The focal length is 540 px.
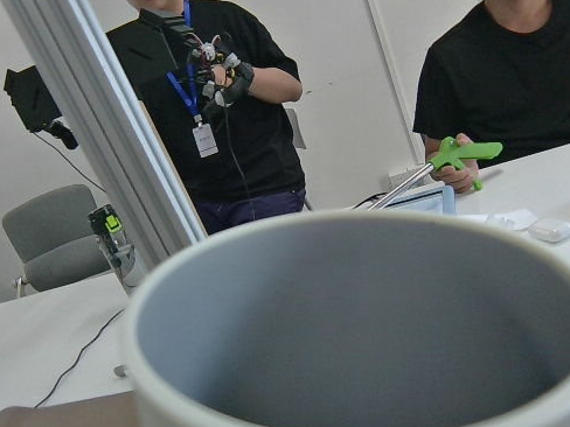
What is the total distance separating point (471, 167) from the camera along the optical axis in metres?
1.10

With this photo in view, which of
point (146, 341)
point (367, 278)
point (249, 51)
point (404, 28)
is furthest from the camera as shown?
point (404, 28)

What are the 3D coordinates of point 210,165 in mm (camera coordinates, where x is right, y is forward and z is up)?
(-212, 1555, 139)

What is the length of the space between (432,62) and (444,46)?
44 mm

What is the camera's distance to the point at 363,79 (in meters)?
2.30

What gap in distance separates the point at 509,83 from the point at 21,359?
124.2cm

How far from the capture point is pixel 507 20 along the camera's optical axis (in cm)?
121.8

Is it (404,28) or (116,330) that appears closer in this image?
(116,330)

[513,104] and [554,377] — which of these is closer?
[554,377]

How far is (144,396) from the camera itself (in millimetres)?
79

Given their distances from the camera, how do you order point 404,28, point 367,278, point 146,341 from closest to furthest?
point 146,341 < point 367,278 < point 404,28

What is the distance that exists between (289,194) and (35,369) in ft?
2.63

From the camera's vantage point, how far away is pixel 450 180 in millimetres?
1056

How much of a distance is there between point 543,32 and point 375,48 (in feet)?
3.64

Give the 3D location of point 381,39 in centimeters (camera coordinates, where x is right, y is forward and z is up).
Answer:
(39.4, 222.0, 71.3)

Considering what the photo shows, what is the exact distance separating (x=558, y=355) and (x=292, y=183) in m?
1.52

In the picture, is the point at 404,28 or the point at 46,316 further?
the point at 404,28

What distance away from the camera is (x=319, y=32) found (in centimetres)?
225.9

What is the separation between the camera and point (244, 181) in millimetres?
1556

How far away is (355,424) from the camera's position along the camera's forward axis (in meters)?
0.12

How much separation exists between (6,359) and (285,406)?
4.170ft

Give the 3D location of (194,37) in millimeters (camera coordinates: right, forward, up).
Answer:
(-188, 1141, 366)

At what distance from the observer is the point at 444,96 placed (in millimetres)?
1298
